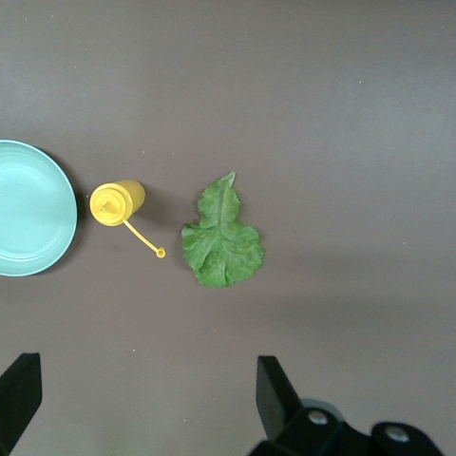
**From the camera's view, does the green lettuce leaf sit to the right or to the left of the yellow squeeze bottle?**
right

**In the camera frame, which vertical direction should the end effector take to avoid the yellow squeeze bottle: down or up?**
down

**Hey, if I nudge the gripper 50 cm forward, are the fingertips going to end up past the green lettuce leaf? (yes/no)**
Yes

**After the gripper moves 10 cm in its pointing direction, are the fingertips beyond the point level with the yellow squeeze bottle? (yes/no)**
No

